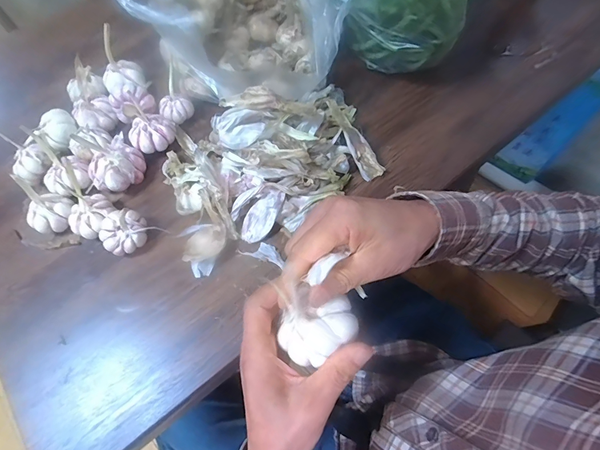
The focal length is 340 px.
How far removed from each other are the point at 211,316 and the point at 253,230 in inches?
4.08

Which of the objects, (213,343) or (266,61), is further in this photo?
(266,61)

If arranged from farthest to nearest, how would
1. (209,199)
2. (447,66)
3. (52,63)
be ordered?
(52,63), (447,66), (209,199)

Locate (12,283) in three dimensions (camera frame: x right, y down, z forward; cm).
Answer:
(-33.6, 6.8, 37.8)

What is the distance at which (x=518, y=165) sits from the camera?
3.703 ft

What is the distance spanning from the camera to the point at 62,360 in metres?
0.337

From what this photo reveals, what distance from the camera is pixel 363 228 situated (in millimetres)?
232

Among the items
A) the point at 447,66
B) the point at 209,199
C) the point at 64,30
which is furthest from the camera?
the point at 64,30

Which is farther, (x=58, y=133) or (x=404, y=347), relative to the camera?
(x=404, y=347)

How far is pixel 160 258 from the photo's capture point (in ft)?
1.260

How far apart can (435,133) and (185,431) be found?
577mm

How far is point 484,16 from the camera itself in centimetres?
53.1

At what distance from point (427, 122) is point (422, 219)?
10.14 inches

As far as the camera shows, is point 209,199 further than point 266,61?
No

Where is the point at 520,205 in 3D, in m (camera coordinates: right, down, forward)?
(0.193, -0.017, 0.307)

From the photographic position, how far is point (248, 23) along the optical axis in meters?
0.503

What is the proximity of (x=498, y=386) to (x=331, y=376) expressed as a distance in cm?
15.6

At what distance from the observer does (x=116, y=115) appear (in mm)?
451

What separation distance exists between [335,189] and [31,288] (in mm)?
367

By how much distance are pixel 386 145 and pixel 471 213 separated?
19.4 cm

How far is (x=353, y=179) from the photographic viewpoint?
16.63 inches

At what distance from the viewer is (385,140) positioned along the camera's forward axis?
1.457 ft

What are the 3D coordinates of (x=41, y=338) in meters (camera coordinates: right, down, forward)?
(-0.275, 0.120, 0.346)
